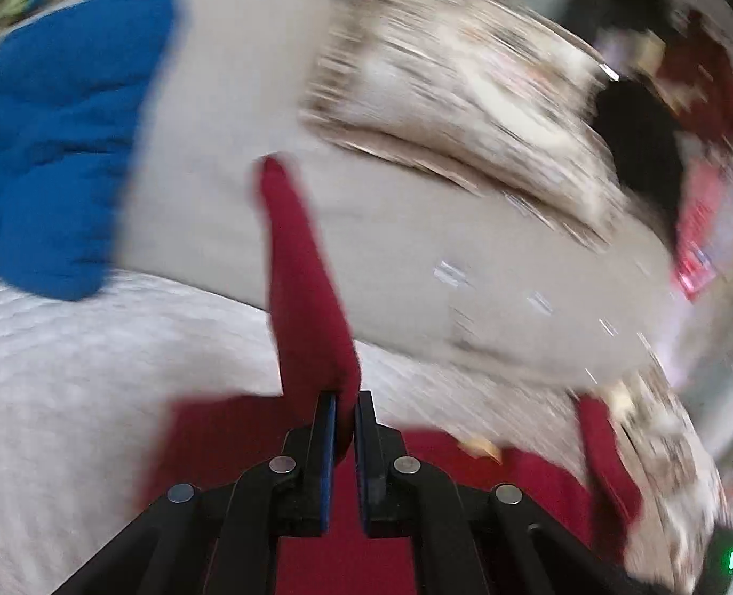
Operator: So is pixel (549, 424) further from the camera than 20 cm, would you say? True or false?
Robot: true
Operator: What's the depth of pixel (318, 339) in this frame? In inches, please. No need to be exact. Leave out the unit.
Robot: 5
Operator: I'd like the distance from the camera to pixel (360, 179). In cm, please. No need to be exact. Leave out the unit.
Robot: 38
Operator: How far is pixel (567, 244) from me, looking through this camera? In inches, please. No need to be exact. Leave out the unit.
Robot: 16
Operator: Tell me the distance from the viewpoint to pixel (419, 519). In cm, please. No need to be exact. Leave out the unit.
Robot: 6
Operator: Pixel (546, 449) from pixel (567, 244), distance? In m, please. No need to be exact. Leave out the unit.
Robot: 0.29
